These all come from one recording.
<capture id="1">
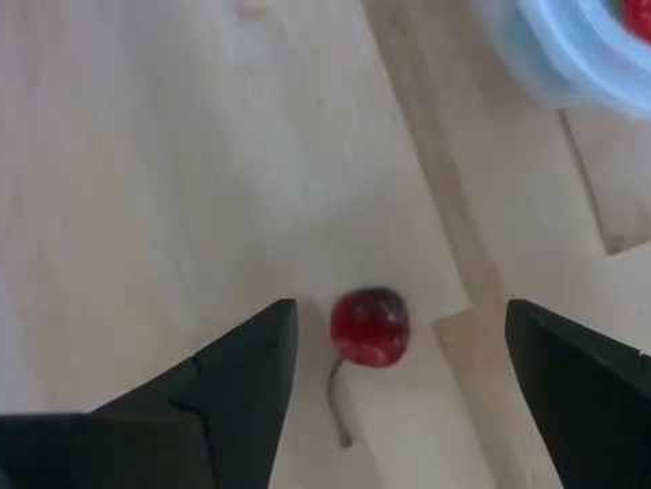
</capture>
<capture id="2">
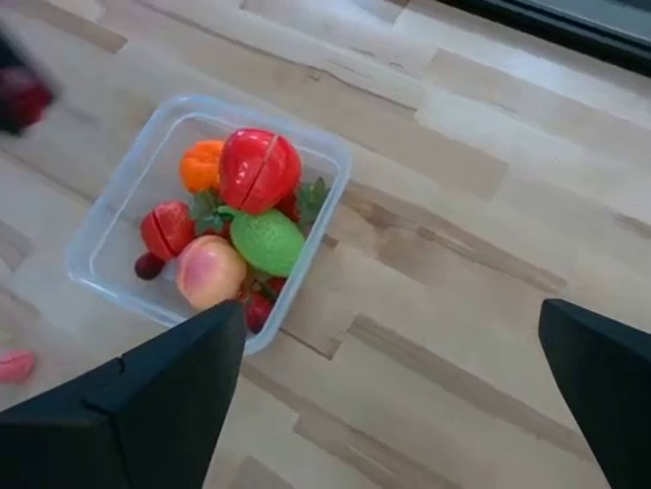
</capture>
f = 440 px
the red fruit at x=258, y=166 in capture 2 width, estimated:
0.06 meters
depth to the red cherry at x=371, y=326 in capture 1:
0.12 meters
